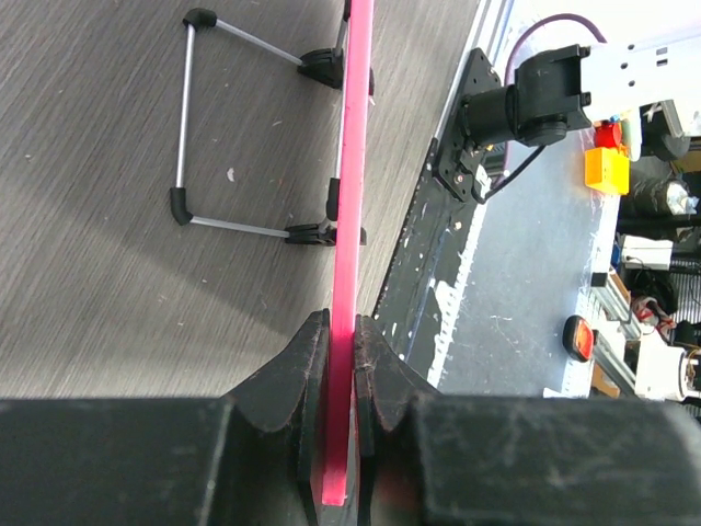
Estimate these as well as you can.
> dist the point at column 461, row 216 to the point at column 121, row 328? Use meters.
I'd say 0.407 meters.
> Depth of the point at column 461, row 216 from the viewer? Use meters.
Depth: 0.576 meters.
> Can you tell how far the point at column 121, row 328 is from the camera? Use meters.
Approximately 0.298 meters.
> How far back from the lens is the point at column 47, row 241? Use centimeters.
The depth is 27.1 centimeters.
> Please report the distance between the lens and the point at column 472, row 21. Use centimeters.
60.9 centimeters, roughly.
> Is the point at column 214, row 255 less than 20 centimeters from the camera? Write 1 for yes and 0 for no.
0
